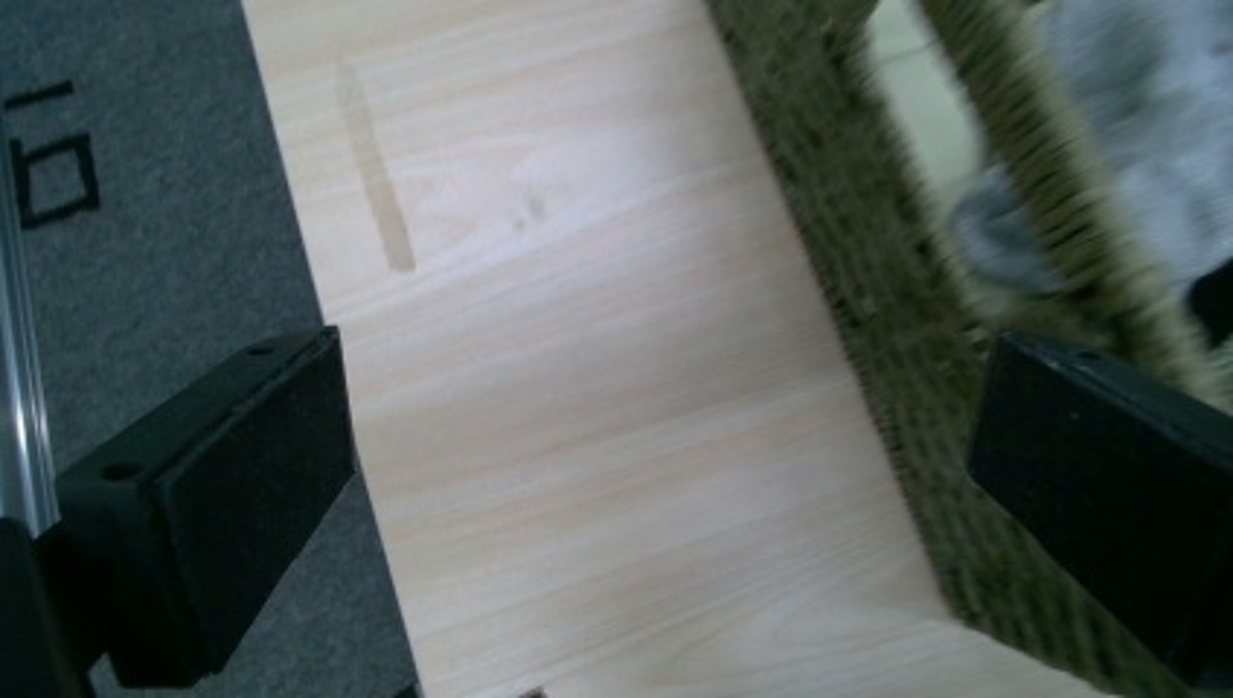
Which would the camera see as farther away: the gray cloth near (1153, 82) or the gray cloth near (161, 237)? gray cloth near (161, 237)
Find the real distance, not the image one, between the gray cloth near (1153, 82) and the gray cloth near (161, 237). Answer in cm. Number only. 106.4
